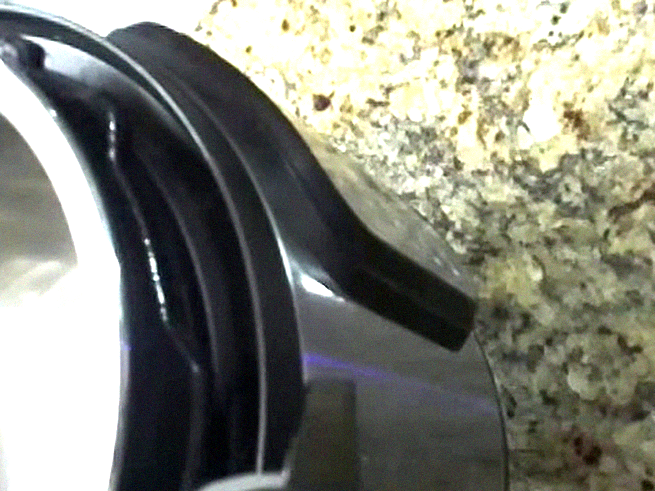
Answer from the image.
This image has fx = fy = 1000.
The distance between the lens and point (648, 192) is 37 cm.
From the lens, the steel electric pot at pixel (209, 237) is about 23 cm away.
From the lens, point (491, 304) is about 39 cm away.
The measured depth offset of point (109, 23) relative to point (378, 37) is 31 cm.
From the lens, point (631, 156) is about 38 cm away.
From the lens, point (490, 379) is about 34 cm away.
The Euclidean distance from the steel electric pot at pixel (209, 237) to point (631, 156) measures 21 cm.
